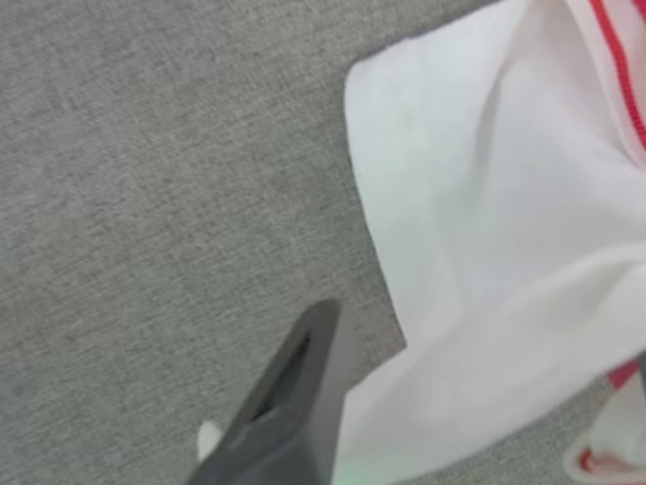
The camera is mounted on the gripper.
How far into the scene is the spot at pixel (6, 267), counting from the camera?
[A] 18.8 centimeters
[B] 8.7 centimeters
[A] 18.8 centimeters
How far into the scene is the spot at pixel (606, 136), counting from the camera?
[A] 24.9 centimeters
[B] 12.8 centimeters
[B] 12.8 centimeters
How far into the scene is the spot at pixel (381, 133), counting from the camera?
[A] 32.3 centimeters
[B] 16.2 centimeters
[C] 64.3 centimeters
[B] 16.2 centimeters
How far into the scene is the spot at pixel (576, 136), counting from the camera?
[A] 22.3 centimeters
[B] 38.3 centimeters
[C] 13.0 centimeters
[C] 13.0 centimeters
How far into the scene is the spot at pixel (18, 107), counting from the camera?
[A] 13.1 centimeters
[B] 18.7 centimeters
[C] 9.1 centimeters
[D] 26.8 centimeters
[B] 18.7 centimeters
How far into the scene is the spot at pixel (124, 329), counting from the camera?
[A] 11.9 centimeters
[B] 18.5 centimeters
[B] 18.5 centimeters
